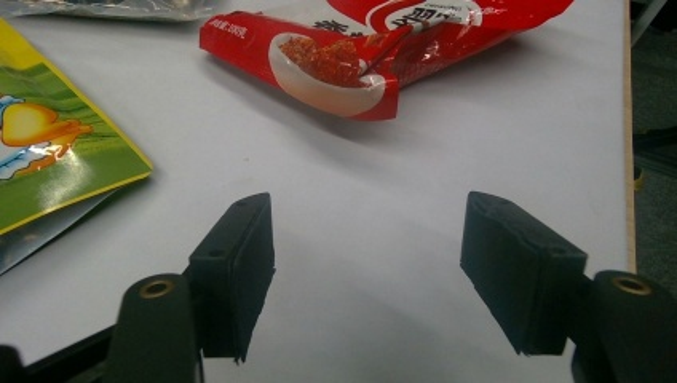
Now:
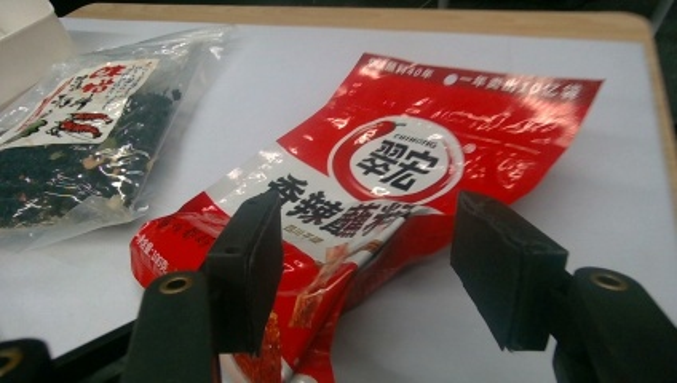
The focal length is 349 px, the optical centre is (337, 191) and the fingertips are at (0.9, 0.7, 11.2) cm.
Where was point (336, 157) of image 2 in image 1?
[373, 16]
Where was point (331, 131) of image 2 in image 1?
[369, 1]
